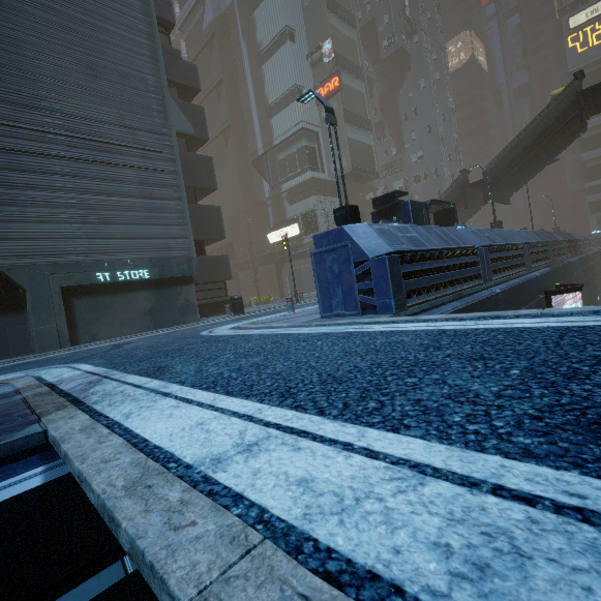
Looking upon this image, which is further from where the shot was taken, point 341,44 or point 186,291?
point 341,44

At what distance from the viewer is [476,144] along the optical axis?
65308 millimetres

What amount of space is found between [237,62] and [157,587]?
49445 mm

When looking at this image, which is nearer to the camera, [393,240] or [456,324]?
[456,324]

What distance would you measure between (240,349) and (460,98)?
80441mm

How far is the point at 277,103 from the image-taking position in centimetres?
3648

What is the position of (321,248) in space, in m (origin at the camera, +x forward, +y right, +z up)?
(7.68, 0.48, 1.20)

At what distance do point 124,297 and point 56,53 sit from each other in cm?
933

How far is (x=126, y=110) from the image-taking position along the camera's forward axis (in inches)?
538

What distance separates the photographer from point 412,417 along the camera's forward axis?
5.96 ft

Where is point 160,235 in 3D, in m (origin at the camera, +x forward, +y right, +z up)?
(14.23, -6.05, 2.82)

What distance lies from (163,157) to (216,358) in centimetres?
1319

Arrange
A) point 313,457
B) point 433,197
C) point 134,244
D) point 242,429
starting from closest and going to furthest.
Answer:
point 313,457
point 242,429
point 134,244
point 433,197

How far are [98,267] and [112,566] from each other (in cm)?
1212

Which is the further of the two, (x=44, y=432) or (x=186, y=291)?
(x=186, y=291)

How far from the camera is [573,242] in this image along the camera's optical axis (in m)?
27.3

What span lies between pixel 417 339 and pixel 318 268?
169 inches

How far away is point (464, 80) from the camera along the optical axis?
214 feet

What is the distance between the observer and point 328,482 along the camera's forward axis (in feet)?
4.41

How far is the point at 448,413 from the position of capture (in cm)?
180

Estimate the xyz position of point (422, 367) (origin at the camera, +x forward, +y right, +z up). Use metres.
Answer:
(2.70, 0.99, -0.54)

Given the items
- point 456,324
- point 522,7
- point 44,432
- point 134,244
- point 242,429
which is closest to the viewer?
point 242,429

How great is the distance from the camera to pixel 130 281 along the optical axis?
13.4m
